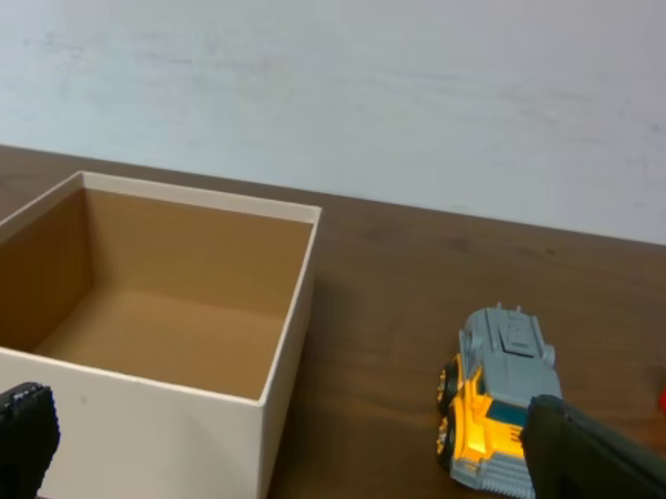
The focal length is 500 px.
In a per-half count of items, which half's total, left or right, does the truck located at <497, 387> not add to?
left

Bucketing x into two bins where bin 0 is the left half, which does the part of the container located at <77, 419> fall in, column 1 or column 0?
column 0

